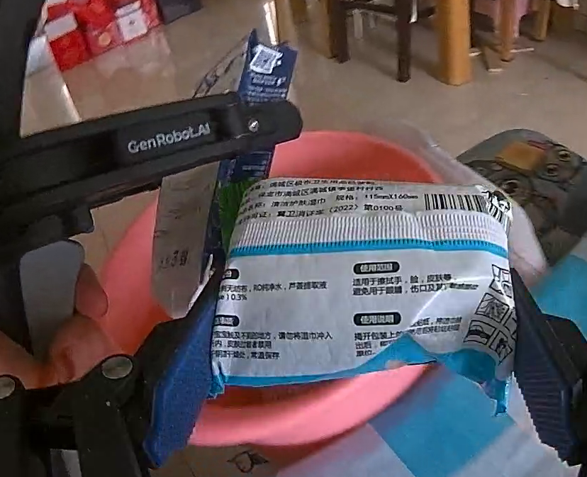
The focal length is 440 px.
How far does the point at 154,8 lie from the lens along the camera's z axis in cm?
254.2

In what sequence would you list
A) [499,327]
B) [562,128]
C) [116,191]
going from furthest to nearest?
1. [562,128]
2. [116,191]
3. [499,327]

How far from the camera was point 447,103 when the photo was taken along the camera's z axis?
1.22 m

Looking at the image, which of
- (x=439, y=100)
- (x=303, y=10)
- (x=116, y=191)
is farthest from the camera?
(x=303, y=10)

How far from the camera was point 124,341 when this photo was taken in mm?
245

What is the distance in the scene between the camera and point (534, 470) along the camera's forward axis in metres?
0.17

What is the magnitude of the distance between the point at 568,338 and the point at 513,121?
3.965 ft

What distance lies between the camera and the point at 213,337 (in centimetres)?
10.2

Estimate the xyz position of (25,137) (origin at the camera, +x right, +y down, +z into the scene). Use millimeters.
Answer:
(-70, -22, 95)

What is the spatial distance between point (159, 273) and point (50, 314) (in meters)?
0.06

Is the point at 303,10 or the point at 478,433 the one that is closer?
the point at 478,433

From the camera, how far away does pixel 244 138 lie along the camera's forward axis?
0.449 ft

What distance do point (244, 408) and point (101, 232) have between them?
1137mm

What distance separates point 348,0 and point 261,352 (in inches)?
62.43

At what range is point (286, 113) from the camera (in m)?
0.15

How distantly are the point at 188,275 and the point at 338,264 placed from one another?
0.306 feet

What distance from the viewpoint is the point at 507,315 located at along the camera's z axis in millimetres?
92

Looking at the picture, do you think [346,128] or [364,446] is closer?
[364,446]

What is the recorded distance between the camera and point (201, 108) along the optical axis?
12.6cm

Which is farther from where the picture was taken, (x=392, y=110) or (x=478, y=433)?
(x=392, y=110)

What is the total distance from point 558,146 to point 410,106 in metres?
0.72

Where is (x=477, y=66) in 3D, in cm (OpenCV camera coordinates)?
(63.7, -59.4, 134.4)

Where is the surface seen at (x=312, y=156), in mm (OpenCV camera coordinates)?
(14, -60, 314)
